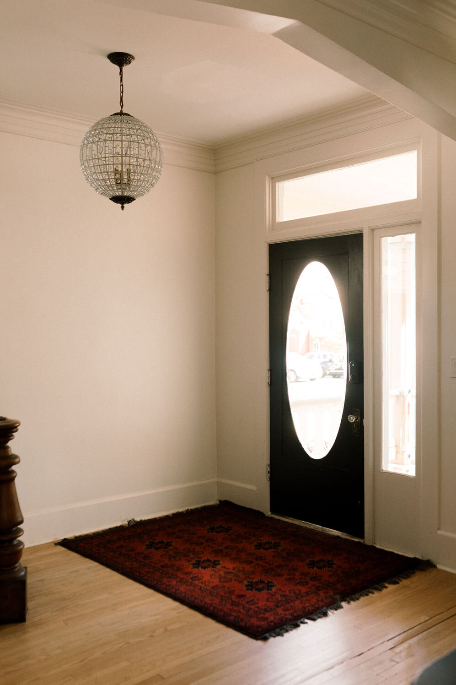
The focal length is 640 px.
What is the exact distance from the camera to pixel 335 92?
407 centimetres

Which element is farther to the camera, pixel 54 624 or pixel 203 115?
pixel 203 115

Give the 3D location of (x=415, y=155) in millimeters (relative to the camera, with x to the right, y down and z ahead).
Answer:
(1178, -1174, 4029)

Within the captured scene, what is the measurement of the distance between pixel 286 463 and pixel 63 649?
232cm

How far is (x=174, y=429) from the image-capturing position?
5.16 m

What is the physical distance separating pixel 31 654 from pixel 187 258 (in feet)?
10.5

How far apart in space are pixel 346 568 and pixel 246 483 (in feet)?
4.89

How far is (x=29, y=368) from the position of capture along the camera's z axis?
434 centimetres

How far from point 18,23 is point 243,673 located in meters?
3.17

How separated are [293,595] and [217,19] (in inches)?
110

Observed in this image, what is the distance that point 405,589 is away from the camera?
139 inches

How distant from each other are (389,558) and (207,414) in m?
1.97

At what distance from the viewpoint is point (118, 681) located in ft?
8.71

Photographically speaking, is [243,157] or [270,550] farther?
[243,157]

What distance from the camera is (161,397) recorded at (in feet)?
16.7

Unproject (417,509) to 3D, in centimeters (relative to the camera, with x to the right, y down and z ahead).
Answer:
(118, 104, 399)

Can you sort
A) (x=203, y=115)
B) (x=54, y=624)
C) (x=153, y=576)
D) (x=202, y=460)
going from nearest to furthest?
(x=54, y=624), (x=153, y=576), (x=203, y=115), (x=202, y=460)

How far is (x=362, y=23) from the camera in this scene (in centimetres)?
254

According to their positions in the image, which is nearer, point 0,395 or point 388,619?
point 388,619

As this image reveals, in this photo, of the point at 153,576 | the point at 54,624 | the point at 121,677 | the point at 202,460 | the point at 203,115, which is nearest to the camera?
the point at 121,677

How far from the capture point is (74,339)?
180 inches

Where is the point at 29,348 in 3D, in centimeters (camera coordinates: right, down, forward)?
(-134, 4, 434)

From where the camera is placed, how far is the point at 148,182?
11.4ft
